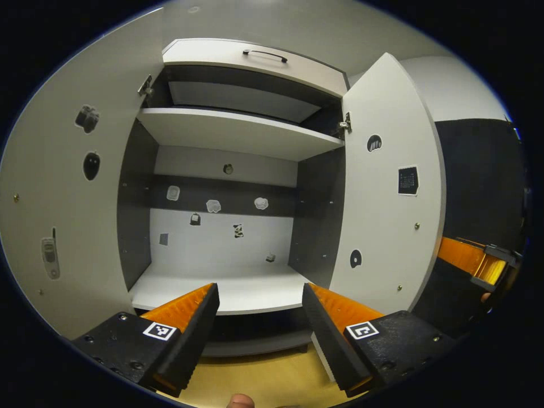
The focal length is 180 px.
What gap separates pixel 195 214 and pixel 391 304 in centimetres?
56.1

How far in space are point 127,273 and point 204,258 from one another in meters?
0.280

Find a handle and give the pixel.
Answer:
(264,54)

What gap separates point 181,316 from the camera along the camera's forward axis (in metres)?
0.082

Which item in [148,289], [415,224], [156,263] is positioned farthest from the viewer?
[156,263]

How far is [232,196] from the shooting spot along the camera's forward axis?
0.562 meters

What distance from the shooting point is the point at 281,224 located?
61.7 centimetres

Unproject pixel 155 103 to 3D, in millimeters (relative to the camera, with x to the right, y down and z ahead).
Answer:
(-276, -282, 306)

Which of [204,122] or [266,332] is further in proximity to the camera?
[266,332]

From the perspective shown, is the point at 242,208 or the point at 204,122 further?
the point at 242,208

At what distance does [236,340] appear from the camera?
360 mm

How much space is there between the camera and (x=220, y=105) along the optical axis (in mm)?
512

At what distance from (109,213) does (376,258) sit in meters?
0.464

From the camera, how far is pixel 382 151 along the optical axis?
11.27 inches

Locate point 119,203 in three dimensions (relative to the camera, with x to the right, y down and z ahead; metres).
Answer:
(-0.282, -0.003, 0.248)

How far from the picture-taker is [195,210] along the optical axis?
52.3 cm

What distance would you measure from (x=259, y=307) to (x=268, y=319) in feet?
0.829

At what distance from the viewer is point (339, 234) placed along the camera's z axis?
0.394 meters
